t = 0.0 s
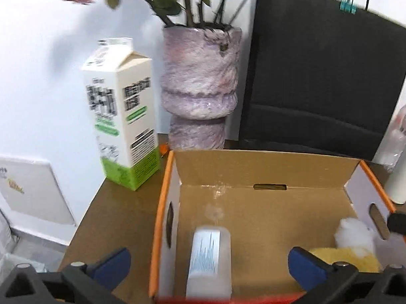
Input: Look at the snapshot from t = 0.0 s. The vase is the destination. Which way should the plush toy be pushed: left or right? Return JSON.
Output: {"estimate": "left"}
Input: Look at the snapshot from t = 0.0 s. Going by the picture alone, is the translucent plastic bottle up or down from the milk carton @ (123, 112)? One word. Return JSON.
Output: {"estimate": "down"}
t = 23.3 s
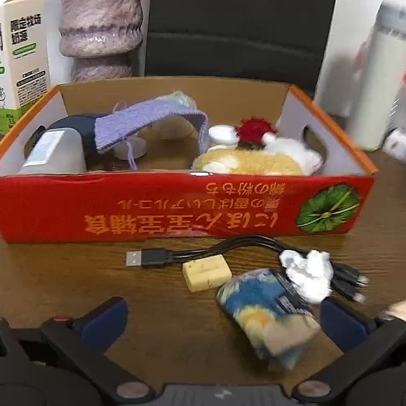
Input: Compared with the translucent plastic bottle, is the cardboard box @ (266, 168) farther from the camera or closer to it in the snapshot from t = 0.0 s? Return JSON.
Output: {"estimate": "farther"}
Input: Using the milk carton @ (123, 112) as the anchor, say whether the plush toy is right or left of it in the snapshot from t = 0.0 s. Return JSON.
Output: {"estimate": "right"}
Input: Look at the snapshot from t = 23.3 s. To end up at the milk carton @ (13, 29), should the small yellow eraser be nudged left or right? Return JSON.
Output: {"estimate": "left"}
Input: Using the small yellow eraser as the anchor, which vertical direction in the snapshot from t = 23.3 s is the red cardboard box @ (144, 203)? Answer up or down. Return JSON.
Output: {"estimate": "up"}
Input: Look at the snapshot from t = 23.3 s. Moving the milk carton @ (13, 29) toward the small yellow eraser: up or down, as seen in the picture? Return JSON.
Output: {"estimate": "down"}
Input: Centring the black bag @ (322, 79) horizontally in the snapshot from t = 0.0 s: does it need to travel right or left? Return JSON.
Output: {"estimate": "left"}
